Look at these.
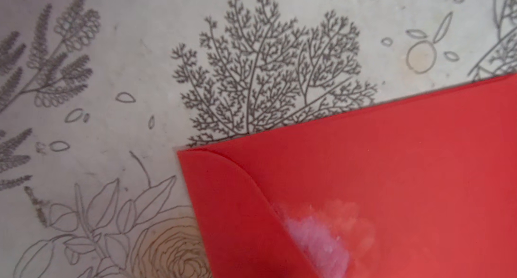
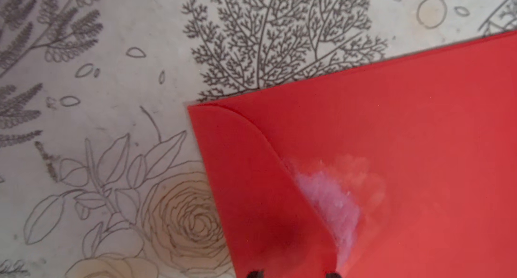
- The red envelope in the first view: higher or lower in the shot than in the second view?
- Lower
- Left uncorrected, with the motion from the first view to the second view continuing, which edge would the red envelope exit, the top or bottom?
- Top
